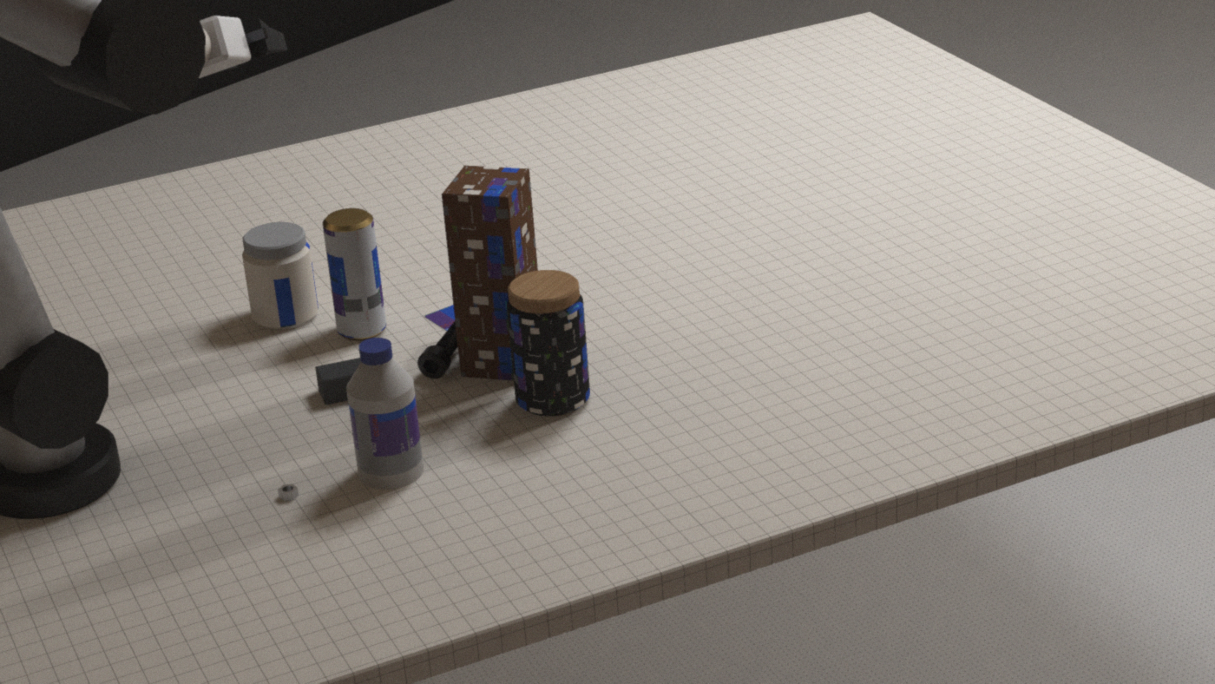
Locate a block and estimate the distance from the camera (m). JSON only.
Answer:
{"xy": [335, 379], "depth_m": 2.141}

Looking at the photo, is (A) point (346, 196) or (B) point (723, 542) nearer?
(B) point (723, 542)

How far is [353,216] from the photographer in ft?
7.312

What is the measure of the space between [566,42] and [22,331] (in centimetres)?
367.1

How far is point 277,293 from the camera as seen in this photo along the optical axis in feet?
7.474

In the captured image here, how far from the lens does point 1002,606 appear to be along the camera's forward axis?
321.0 centimetres

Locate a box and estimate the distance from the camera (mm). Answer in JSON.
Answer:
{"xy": [487, 260], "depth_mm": 2113}

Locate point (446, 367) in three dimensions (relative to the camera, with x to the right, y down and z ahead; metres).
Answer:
(-0.164, 0.026, 2.177)

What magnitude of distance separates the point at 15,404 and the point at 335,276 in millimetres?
418

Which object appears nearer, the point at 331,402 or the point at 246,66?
the point at 331,402

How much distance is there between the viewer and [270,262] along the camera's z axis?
226.4cm

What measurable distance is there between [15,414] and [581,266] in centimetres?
70.6

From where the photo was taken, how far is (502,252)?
210.3cm

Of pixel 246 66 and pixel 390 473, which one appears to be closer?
pixel 390 473

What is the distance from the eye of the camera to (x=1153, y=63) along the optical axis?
5.118 metres

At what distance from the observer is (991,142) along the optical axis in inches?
103.72

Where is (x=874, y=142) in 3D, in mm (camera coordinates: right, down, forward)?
(331, -247, 2657)

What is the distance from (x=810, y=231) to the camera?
8.012 feet

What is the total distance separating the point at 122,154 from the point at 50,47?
10.787ft
